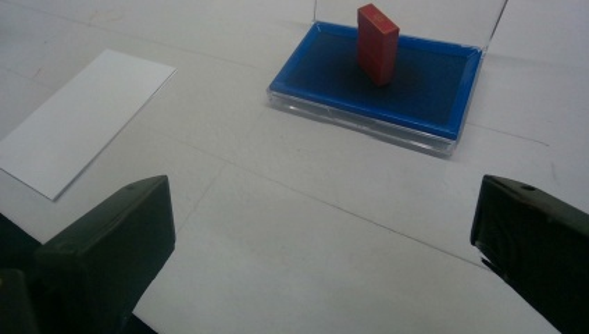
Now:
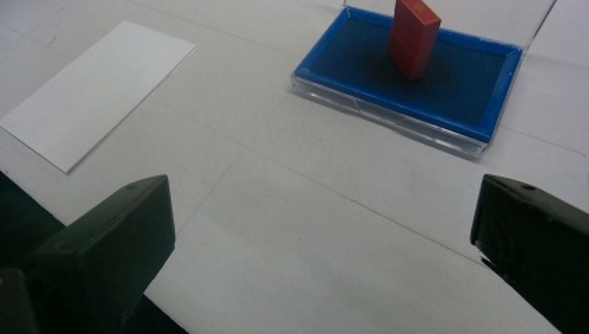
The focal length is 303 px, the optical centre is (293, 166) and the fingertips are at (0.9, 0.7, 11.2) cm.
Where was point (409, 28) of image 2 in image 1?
[371, 37]
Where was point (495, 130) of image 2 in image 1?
[461, 127]
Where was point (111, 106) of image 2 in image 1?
[96, 132]
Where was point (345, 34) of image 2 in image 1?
[316, 47]
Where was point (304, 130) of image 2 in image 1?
[283, 141]
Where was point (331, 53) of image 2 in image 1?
[304, 66]
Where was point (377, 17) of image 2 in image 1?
[345, 29]
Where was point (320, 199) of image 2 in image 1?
[300, 207]
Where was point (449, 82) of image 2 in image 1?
[416, 86]
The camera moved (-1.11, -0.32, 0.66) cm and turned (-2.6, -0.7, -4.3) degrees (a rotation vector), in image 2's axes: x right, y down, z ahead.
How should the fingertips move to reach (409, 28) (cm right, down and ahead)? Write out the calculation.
In image 1: (371, 37)
Lens distortion: small
Corrected for the turn = (371, 37) rotated by (2.6, 0.7, 4.3) degrees = (387, 27)
Shift in x = 387 - 409 = -22 px
Pixels from centre = 387 - 293 = 94 px
Depth = (focal length × move right - pixels from centre × move ahead) / shift = (303 × (-1.11) - 94 × 0.66) / (-22) = (-336.33 - 62.04) / (-22) = -398.37 / (-22) = 18.1 cm
Right of the camera = (x - centre x) × depth / focal length = (409 - 293) × 18.1 / 303 = 6.9 cm
Down from the camera = (y - centre y) × depth / focal length = (28 - 166) × 18.1 / 303 = -8.2 cm
Offset = (right, down, depth) - fingertips = (6.9, -8.2, 18.1) - (0.9, 0.7, 11.2) = (6.0, -8.9, 6.9) cm
Between the fingers? no
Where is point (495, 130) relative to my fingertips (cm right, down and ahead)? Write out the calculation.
In image 1: (461, 127)
Lens distortion: small
Corrected for the turn = (461, 127) rotated by (2.6, 0.7, 4.3) degrees = (470, 126)
Shift in x = 470 - 495 = -25 px
Pixels from centre = 470 - 293 = 177 px
Depth = (focal length × move right - pixels from centre × move ahead) / shift = (303 × (-1.11) - 177 × 0.66) / (-25) = (-336.33 - 116.82) / (-25) = -453.15 / (-25) = 18.1 cm
Right of the camera = (x - centre x) × depth / focal length = (495 - 293) × 18.1 / 303 = 12.1 cm
Down from the camera = (y - centre y) × depth / focal length = (130 - 166) × 18.1 / 303 = -2.2 cm
Offset = (right, down, depth) - fingertips = (12.1, -2.2, 18.1) - (0.9, 0.7, 11.2) = (11.2, -2.9, 6.9) cm
Between the fingers? no
